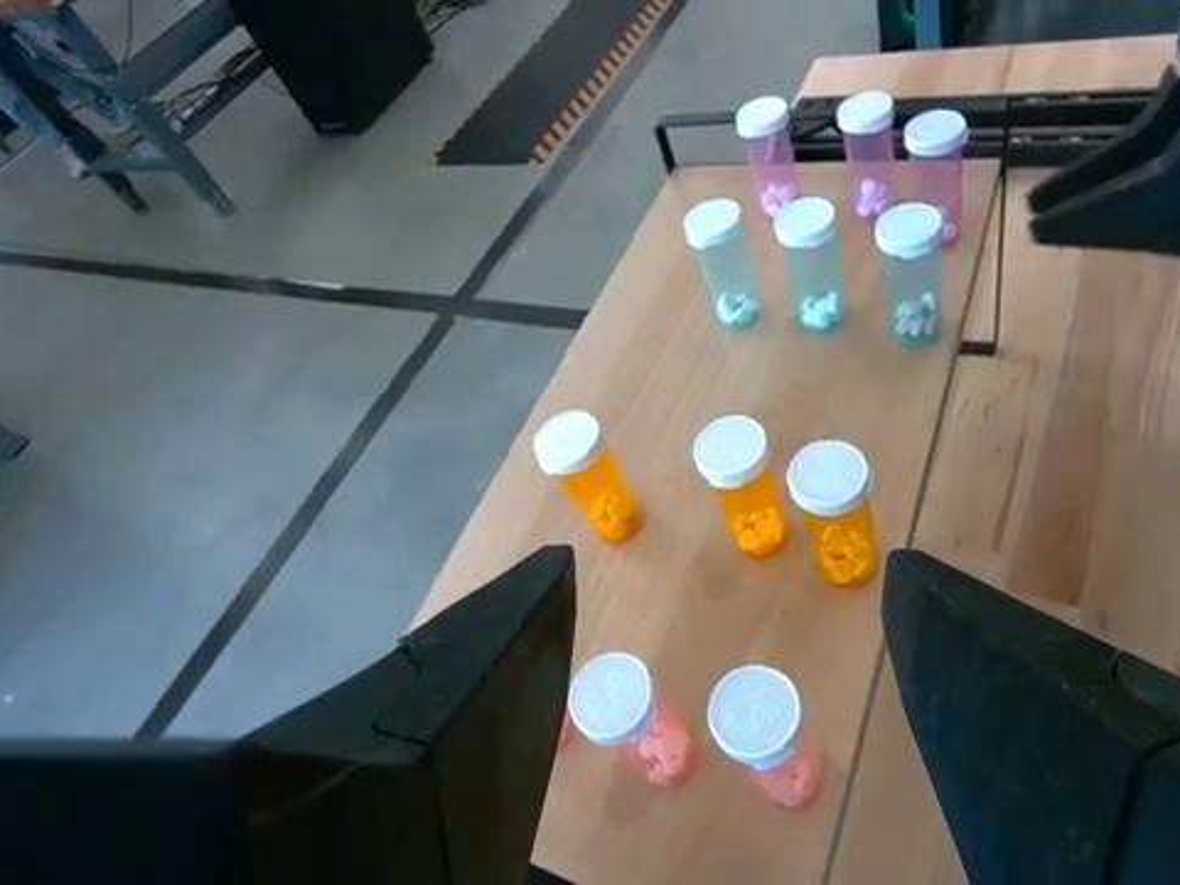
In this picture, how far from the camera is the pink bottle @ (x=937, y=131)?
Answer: Approximately 35.8 centimetres.
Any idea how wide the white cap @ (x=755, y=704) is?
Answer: Approximately 2.6 centimetres.
